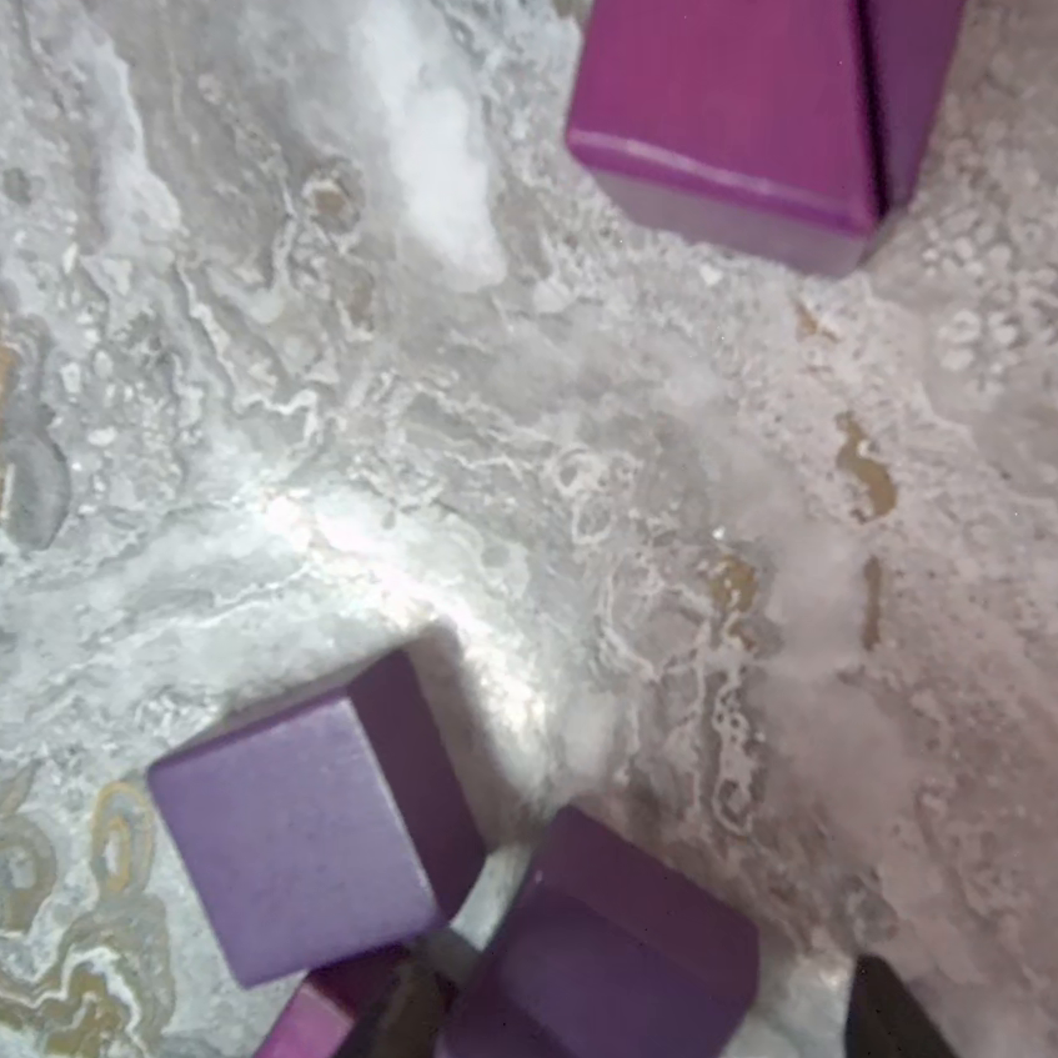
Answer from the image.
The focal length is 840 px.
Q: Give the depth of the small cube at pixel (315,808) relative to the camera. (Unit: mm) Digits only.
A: 99
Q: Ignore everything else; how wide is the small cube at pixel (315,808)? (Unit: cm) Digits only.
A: 3.4
